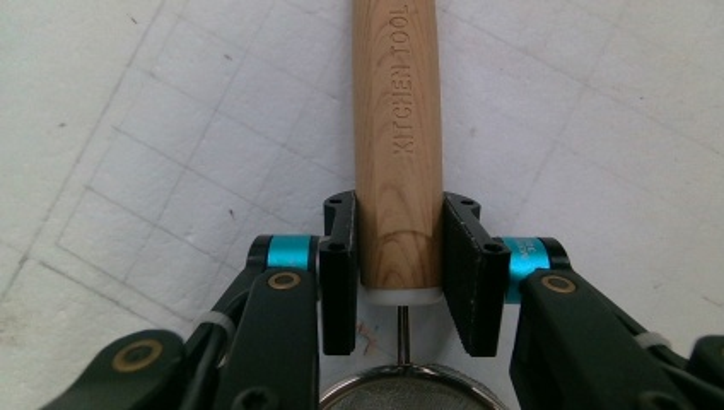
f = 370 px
Query: Distance of the handle at (x=397, y=144) from the lens?
Result: Maybe 80 millimeters.
Query: What distance separates point (x=496, y=292) from the camera?
Result: Estimated at 68 millimeters.
Query: What's the z-distance of point (x=692, y=219) from the camera?
Result: 109 millimeters, roughly.
Query: What distance separates point (x=69, y=65) from the camera?
Result: Roughly 112 millimeters.
